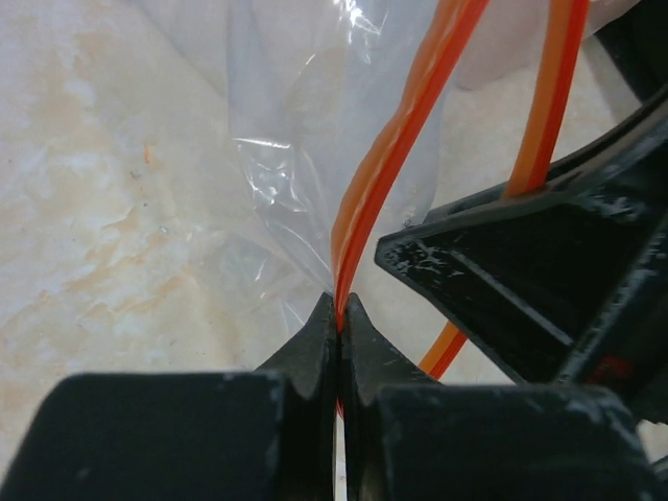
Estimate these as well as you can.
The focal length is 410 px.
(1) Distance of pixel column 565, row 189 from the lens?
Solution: 10.4 cm
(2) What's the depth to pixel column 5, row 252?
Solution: 27.1 cm
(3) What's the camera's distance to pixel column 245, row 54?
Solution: 33.5 cm
